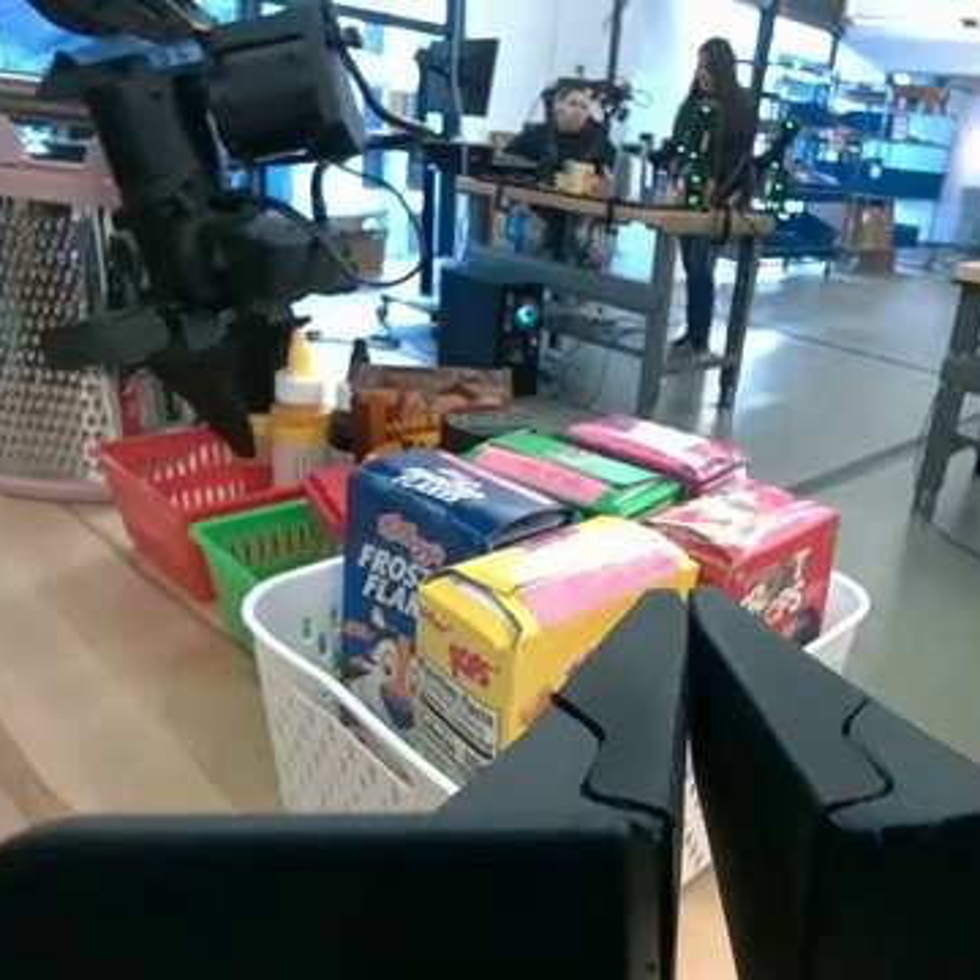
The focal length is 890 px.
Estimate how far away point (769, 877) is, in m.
0.072
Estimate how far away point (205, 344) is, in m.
0.447
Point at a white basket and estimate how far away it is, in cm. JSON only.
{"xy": [355, 771], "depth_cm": 25.4}
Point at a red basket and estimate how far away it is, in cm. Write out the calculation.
Pixel: (191, 461)
Opposite edges: (136, 545), (223, 444)
Apparent span = sqrt((223 - 136)**2 + (545 - 444)**2) = 133 px
Real span ~ 7.4 cm
Distance = focal length * real span / apparent span = 890 * 7.4 / 133 = 49.5 cm
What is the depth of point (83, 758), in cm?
33.1
